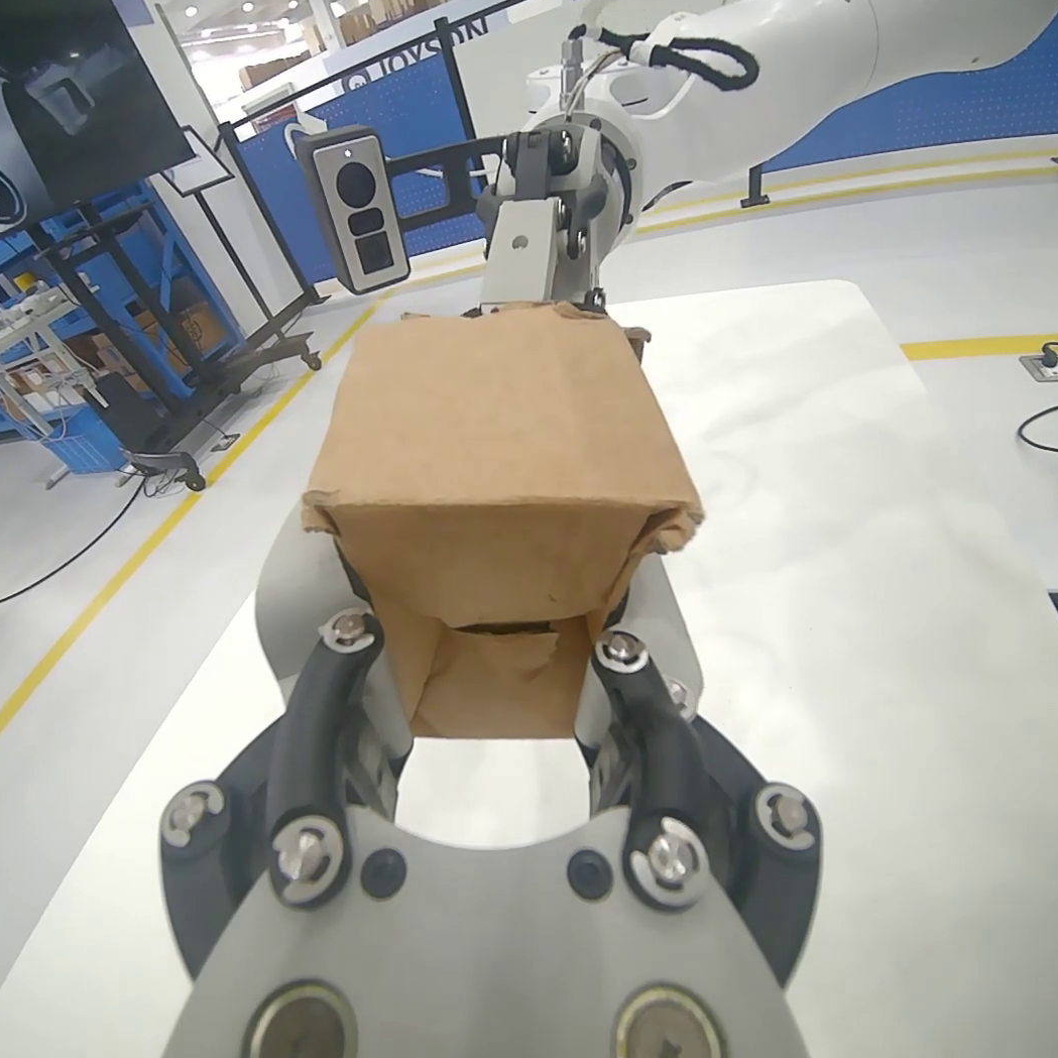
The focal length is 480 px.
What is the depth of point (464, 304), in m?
2.595
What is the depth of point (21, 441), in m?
3.396
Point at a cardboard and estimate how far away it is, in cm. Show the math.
Pixel: (497, 471)
Opposite edges: (362, 579), (672, 438)
Size in the image = √((672 - 362)² + (579 - 438)²) = 341 px
Actual size ≈ 6.4 cm
Distance = focal length · actual size / size in the image = 480 · 6.4 / 341 = 9.0 cm
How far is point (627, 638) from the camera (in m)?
0.092
